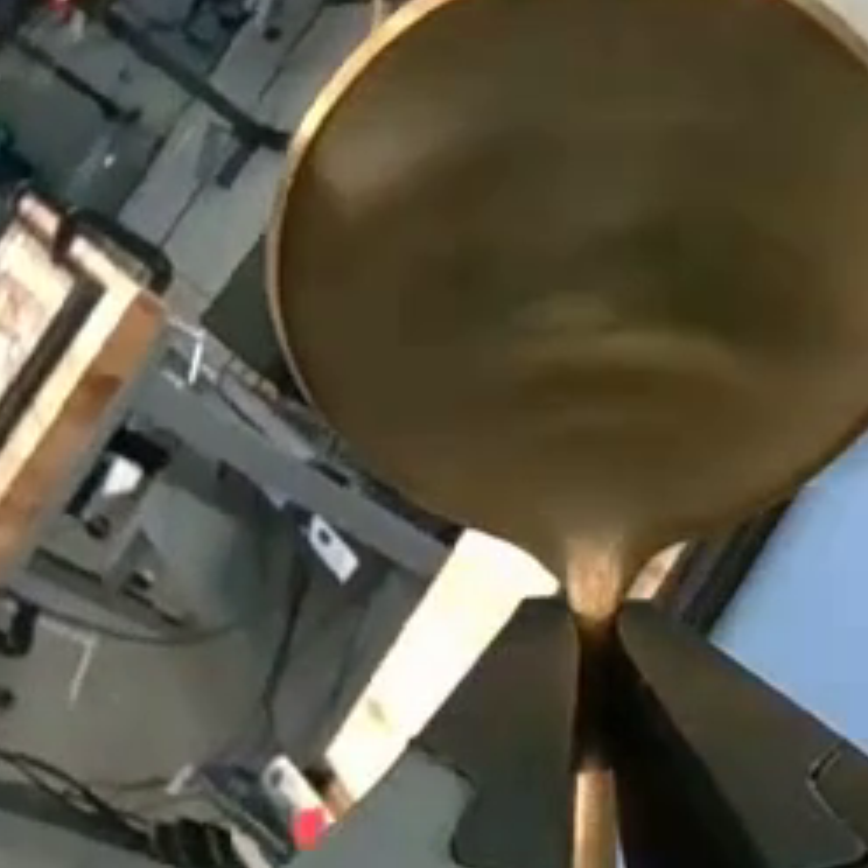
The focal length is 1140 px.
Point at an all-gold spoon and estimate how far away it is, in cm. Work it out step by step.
Location: (600, 246)
Edge pixels: (376, 475), (834, 17)
Size in the image = sqrt((834 - 376)^2 + (475 - 17)^2) = 648 px
Real size ≈ 5.9 cm
Depth = focal length * real size / size in the image = 1140 * 5.9 / 648 = 10.4 cm
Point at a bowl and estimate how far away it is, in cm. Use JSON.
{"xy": [593, 579], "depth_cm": 10.6}
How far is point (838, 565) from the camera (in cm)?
42.8
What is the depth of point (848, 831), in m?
0.06
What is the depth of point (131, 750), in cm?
223.0
